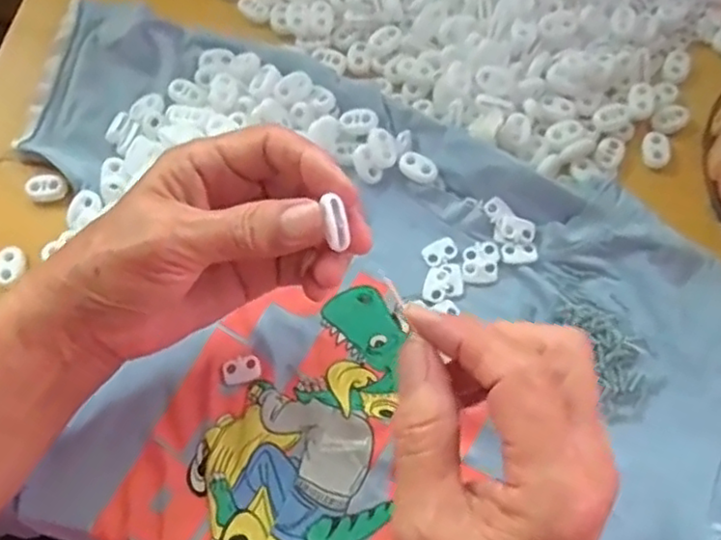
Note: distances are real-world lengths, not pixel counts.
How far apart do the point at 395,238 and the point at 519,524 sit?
0.187 meters

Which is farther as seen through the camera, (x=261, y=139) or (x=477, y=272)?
(x=477, y=272)

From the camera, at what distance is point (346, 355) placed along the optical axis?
33.9cm

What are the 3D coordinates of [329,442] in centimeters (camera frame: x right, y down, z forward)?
(-1.5, 8.4, 31.9)

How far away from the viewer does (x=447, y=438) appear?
0.221 metres

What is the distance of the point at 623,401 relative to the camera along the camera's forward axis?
12.87 inches

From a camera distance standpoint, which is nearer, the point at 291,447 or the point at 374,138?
the point at 291,447

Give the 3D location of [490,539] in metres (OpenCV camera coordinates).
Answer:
(0.041, 0.084, 0.205)

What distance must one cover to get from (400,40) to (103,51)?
17.9cm

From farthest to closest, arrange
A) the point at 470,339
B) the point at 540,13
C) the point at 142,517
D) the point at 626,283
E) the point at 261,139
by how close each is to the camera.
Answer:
the point at 540,13
the point at 626,283
the point at 142,517
the point at 261,139
the point at 470,339

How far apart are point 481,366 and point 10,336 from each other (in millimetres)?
191

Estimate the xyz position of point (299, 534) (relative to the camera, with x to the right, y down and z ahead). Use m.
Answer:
(-0.028, 0.123, 0.306)

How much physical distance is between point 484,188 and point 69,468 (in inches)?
9.99

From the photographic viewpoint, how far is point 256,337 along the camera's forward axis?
0.337 meters

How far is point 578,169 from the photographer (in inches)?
14.69

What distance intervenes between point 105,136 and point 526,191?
23.8 cm

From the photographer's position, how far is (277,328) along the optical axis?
339 millimetres

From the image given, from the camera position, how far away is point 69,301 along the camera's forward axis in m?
0.264

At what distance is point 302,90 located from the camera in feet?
1.233

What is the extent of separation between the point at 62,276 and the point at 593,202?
263 mm

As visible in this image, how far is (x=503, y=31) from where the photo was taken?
38.0 centimetres

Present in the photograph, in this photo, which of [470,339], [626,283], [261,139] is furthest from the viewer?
[626,283]

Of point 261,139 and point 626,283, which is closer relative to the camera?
point 261,139
